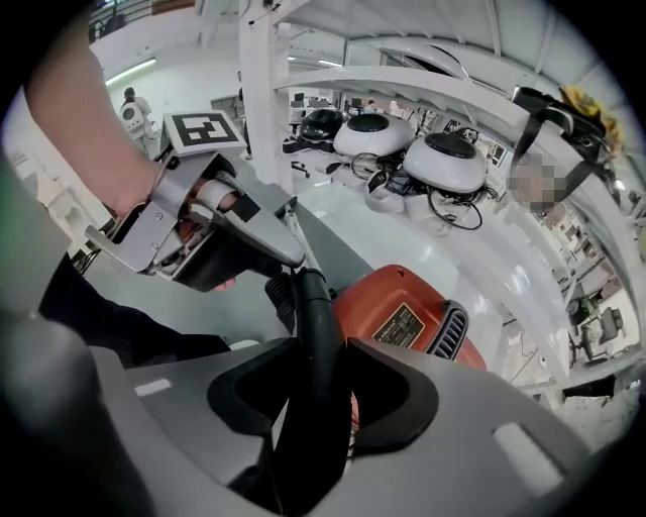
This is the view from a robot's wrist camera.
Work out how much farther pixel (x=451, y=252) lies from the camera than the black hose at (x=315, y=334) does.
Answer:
approximately 27.8 centimetres
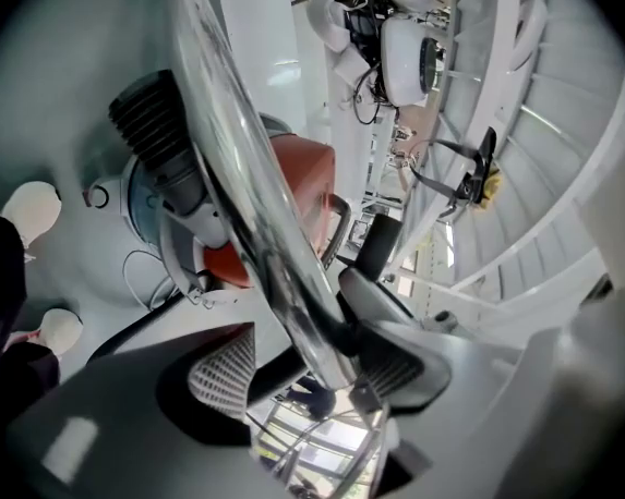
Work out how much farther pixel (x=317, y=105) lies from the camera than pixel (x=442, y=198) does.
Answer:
approximately 52.8 centimetres
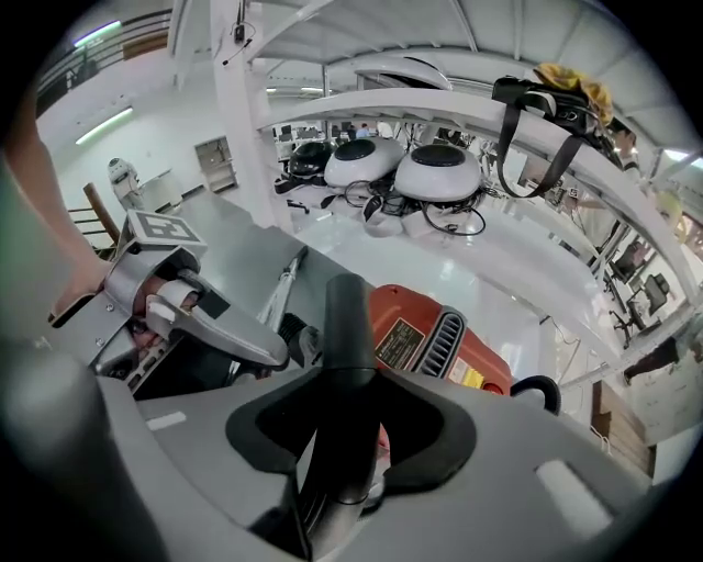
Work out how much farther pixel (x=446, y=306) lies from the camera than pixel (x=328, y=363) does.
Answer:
approximately 7.8 centimetres
